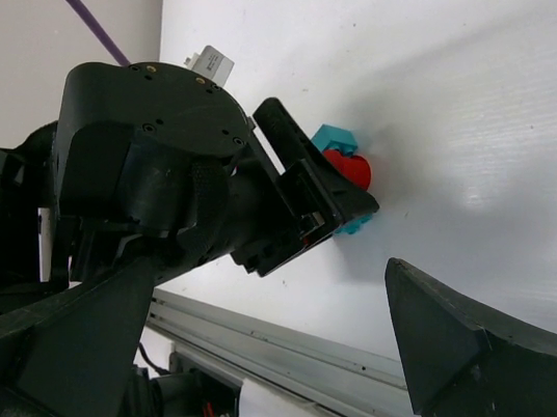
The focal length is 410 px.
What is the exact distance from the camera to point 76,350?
0.318ft

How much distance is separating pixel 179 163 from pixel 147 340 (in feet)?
2.133

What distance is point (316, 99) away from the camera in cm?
39.6

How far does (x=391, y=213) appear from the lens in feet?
1.026

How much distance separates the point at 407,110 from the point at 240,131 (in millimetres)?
185

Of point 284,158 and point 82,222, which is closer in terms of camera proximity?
point 82,222

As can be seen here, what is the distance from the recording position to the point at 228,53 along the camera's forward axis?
1.823 ft

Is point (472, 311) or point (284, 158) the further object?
point (284, 158)

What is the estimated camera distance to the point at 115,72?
5.93 inches

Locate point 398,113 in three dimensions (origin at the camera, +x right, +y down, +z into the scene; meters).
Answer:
(0.093, -0.073, 0.315)

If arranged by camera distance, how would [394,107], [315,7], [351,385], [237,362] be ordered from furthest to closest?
[237,362] → [315,7] → [351,385] → [394,107]

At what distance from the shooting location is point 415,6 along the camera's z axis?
0.310 metres

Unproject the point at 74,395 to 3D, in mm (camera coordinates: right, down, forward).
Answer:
(-49, 45, 96)

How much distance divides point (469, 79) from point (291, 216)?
15.0cm

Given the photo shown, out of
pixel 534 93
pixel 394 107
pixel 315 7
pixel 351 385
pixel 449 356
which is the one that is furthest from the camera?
pixel 315 7

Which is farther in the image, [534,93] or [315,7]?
[315,7]

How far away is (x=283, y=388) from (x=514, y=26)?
1.235 ft

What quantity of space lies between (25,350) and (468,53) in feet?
0.959

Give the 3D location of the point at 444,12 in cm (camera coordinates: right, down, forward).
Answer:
(11.8, -13.9, 28.9)

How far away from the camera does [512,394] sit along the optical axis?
0.066 meters

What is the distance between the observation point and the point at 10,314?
94 mm

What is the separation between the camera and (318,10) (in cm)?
40.4

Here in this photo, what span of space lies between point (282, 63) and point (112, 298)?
38.3 centimetres
